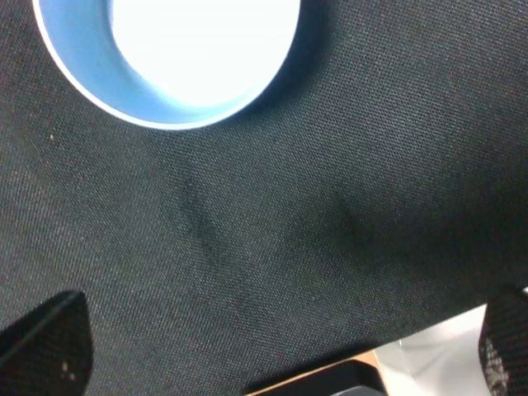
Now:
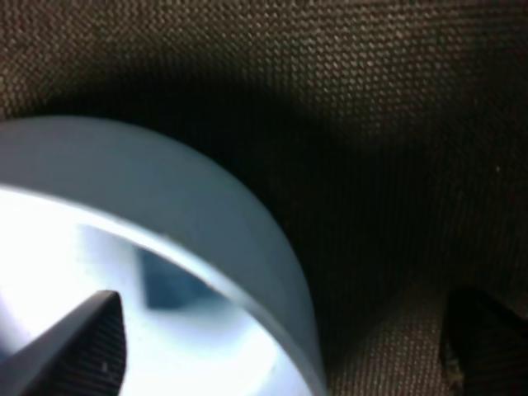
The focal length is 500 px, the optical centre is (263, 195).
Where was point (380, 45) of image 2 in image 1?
out of view
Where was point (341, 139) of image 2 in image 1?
out of view
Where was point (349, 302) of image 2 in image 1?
[305, 68]
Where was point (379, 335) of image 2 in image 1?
[313, 93]
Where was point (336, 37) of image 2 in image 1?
out of view
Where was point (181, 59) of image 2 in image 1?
out of view
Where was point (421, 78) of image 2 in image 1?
out of view
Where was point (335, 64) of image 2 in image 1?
out of view
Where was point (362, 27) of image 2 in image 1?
out of view
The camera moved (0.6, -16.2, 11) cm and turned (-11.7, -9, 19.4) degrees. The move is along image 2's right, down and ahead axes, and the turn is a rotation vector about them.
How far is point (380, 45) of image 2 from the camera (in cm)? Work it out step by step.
Match in image 1: out of view, so can't triangulate
Estimated depth ≈ 11.0 cm
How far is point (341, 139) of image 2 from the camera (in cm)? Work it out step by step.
Match in image 1: out of view, so can't triangulate
Estimated depth ≈ 12.0 cm
